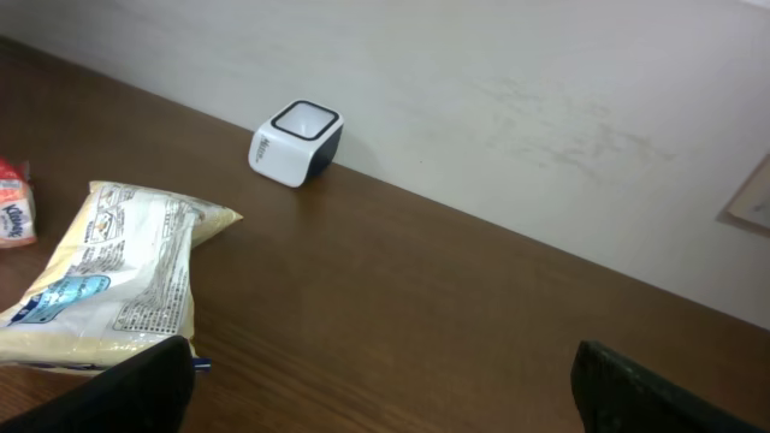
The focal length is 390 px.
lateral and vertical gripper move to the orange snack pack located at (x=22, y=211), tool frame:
Left by 28.9 cm / down by 5.5 cm.
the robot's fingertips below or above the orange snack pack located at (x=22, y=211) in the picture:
Below.
